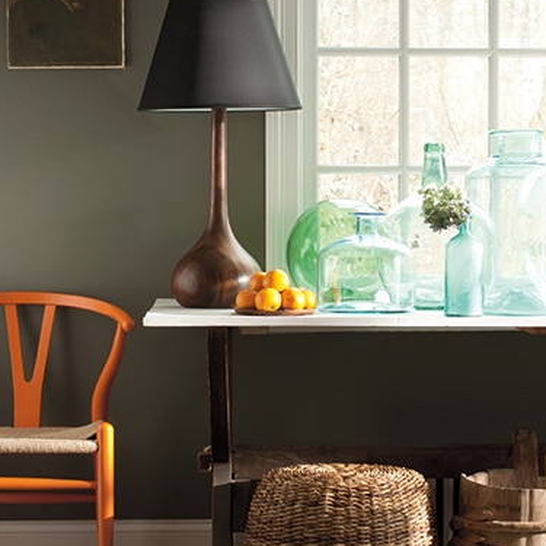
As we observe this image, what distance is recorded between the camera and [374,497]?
3280mm

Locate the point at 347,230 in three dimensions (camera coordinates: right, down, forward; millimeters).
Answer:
(217, -123, 3862)

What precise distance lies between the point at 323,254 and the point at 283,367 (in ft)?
1.94

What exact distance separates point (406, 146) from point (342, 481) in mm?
1211

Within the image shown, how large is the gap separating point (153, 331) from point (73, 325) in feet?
0.81

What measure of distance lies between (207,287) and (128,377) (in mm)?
642

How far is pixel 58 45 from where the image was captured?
400 cm

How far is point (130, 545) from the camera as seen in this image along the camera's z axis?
4.12 metres

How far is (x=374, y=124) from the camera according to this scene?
407 centimetres

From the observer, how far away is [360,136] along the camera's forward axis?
407 centimetres

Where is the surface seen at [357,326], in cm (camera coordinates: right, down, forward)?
(22, 14, 338)

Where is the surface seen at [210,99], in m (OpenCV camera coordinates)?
(-0.17, -0.46, 3.54)

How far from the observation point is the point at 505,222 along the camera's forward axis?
3.69 metres

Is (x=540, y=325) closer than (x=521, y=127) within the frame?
Yes

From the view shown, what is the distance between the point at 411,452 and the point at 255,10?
1.29 m

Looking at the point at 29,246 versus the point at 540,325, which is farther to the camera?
the point at 29,246

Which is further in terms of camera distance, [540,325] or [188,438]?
[188,438]

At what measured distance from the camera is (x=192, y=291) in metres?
3.61

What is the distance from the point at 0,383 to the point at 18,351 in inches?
6.5

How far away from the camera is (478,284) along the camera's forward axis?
11.4ft

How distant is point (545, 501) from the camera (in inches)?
132
